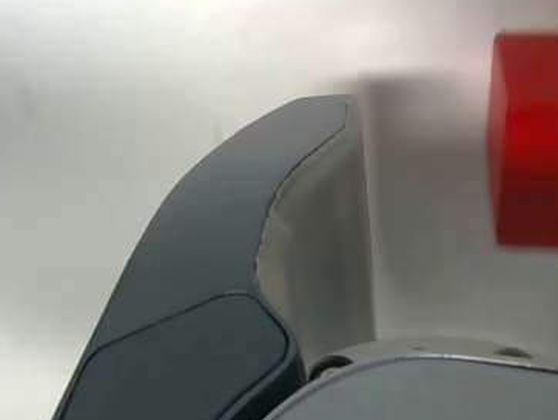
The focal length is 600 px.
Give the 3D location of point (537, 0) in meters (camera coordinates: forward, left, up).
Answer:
(0.142, -0.065, 0.053)

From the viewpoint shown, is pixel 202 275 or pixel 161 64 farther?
pixel 161 64

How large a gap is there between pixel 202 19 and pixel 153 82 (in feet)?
0.090

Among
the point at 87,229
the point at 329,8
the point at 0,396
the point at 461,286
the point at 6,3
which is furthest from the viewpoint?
the point at 0,396

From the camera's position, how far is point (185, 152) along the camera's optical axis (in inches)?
7.79

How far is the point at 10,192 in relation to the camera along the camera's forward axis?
0.227 m

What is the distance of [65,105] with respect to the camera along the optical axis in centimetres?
19.7

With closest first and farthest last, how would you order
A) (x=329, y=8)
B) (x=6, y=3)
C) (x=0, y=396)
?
(x=329, y=8)
(x=6, y=3)
(x=0, y=396)

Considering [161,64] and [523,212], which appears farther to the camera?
[161,64]

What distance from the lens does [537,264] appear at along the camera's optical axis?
0.637 feet

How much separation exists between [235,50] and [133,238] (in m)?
0.089

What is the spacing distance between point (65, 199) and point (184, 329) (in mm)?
162

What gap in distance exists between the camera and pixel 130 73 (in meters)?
0.184

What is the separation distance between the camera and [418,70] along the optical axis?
16.1cm

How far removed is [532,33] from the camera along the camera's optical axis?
0.482ft

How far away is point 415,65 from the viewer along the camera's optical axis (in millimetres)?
161

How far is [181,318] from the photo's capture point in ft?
0.251

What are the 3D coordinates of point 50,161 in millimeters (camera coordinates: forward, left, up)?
(213, 77, 17)

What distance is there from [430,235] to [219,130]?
3.01 inches

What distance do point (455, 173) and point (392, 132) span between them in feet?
0.079

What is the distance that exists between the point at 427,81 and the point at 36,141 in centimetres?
13.1

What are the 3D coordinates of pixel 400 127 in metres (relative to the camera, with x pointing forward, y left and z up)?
(0.174, -0.036, 0.024)
